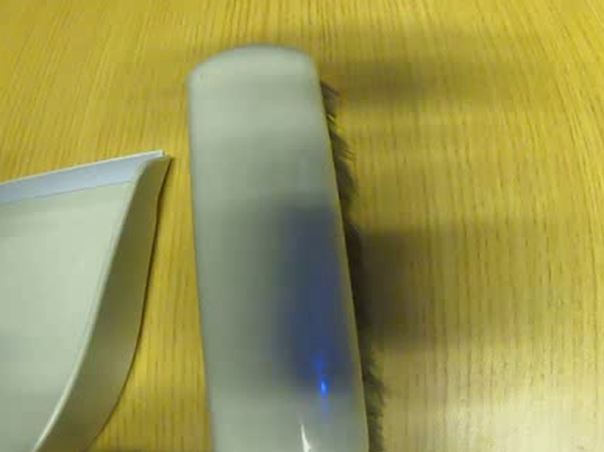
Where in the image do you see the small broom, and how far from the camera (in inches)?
[272, 315], 4.4 in
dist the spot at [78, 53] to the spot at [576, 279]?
9.2 in.
